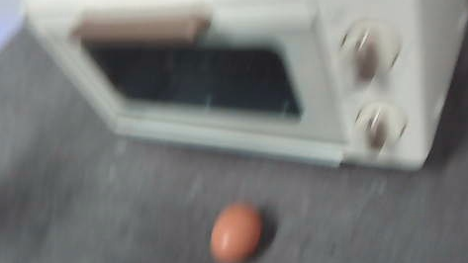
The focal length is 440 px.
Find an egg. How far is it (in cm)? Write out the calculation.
Location: (236, 234)
Opposite edges: (213, 229), (259, 240)
Size in the image = √((259 − 213)² + (240 − 229)²) = 47 px
Physical size ≈ 4.2 cm
Distance = focal length × physical size ÷ size in the image = 440 × 4.2 ÷ 47 = 39.3 cm
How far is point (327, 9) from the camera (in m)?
0.286
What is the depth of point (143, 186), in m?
0.512
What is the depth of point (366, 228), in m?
0.388
